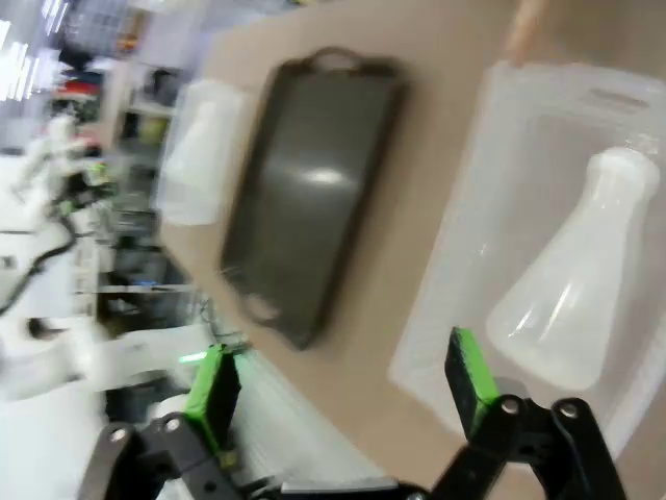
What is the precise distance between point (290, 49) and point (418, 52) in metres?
0.29

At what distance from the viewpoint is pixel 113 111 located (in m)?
2.03

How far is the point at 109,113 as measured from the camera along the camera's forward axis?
2139 millimetres

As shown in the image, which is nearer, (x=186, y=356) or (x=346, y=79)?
(x=346, y=79)

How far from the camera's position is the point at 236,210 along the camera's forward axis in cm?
64.1

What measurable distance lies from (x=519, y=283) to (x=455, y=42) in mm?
279

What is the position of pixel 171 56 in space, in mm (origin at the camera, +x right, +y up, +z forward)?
(-2088, 2610, 4050)

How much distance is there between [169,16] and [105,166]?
3717 mm

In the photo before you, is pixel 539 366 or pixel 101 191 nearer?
pixel 539 366

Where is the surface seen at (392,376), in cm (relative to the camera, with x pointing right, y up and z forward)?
(6.8, -13.4, 41.9)

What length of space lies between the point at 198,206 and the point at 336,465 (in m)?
0.58

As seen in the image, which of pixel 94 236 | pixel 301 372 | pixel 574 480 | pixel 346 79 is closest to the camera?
pixel 574 480

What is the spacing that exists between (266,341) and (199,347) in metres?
0.46

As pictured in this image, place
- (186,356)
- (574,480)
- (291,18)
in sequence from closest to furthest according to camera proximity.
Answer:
(574,480) → (291,18) → (186,356)

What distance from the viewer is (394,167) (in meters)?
0.43

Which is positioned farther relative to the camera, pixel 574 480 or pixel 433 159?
pixel 433 159

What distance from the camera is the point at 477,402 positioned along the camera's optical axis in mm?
98

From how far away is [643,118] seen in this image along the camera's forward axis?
0.22m

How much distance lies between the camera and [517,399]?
3.75 inches

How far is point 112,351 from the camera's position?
0.78 meters

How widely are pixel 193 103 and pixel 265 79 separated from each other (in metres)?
0.24

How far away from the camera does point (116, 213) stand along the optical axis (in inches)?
86.20

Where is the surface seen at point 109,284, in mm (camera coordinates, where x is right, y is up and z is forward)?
(-1530, -166, 2267)
